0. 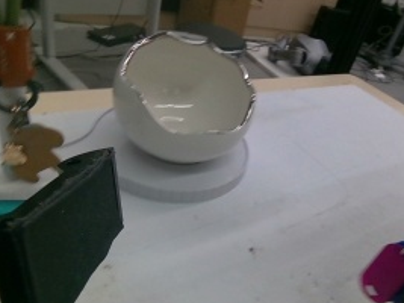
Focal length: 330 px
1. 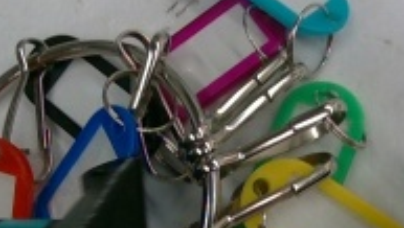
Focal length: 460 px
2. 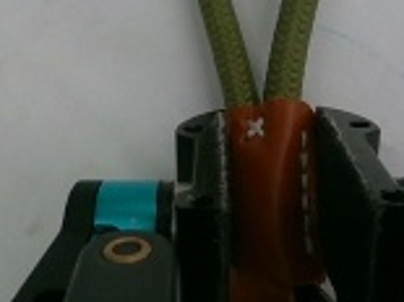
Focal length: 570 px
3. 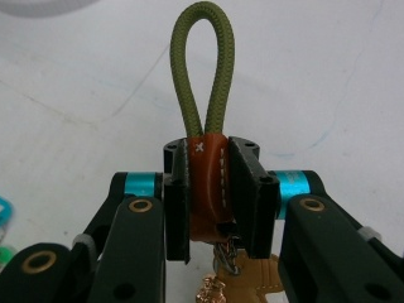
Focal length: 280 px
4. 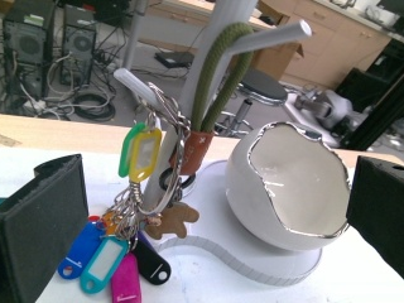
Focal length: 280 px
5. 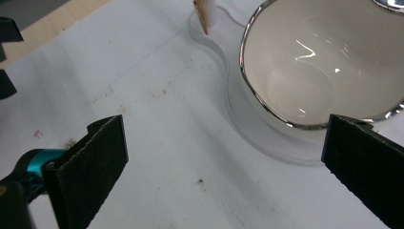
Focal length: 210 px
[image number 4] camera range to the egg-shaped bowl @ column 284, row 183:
34.4 cm
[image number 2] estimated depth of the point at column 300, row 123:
9.3 cm
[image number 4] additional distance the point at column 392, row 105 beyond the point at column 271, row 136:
99.6 cm
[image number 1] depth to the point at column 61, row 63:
13.3 cm
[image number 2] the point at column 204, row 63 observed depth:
12.3 cm
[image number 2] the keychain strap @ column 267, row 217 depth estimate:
9.0 cm
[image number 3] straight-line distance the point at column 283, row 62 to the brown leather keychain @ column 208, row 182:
13.8 cm
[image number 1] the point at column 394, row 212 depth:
10.6 cm
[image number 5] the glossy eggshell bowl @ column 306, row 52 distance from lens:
21.9 cm
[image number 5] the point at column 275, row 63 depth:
22.7 cm
